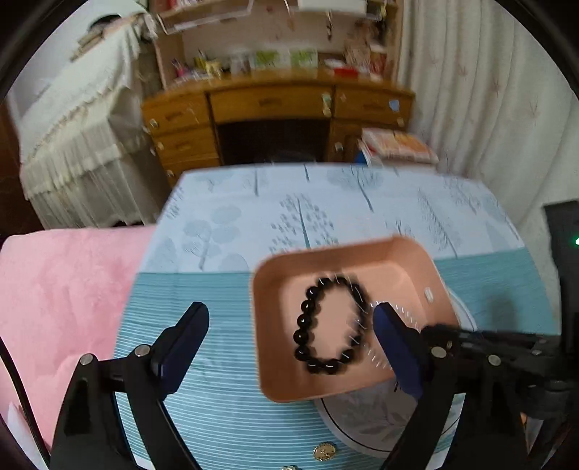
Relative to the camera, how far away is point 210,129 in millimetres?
821

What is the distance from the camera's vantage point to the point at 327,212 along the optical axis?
297mm

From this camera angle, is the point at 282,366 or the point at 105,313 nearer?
the point at 282,366

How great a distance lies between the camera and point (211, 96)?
2.311ft

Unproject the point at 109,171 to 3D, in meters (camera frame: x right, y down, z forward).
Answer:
(-0.919, -0.377, 0.822)

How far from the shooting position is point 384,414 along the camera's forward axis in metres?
0.143

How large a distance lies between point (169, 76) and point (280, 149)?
2.600ft

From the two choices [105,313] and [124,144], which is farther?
[124,144]

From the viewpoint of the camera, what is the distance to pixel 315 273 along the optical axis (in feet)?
0.755

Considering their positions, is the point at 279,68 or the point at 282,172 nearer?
the point at 282,172

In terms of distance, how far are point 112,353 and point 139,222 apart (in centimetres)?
107.4

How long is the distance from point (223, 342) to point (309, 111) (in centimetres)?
85.5

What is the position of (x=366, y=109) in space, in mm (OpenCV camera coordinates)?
(316, -544, 733)

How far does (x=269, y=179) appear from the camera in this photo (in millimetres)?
346

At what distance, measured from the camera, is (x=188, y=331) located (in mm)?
86

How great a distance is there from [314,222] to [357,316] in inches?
5.26

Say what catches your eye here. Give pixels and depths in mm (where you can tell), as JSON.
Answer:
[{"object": "white floral plate", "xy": [361, 427], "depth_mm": 139}, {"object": "teal-striped cloth", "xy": [202, 408], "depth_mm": 153}, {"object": "peach tray", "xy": [275, 354], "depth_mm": 179}, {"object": "wooden desk", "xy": [275, 108], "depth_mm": 757}, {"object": "pink blanket", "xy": [54, 289]}, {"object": "gold trinket", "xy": [324, 451]}]

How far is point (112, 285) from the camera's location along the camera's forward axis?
36.5 cm
